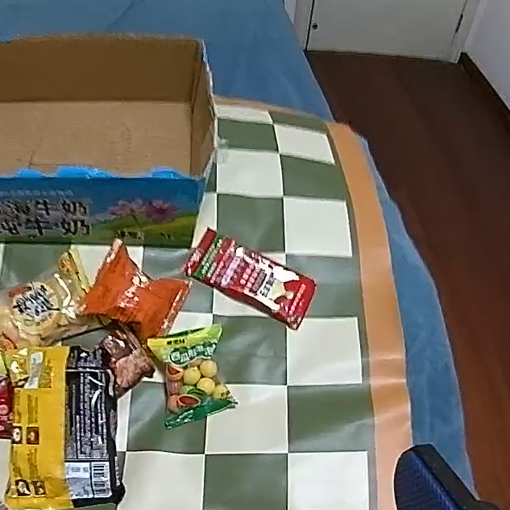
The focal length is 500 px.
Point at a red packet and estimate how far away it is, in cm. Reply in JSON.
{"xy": [250, 279], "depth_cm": 53.9}
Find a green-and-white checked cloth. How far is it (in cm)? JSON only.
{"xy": [255, 484], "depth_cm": 44.9}
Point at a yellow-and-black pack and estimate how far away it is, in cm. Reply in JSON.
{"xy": [55, 428], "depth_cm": 45.9}
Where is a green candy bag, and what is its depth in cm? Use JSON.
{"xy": [195, 375], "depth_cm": 49.7}
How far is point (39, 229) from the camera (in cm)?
52.0
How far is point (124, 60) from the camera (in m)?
0.590
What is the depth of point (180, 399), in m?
0.491
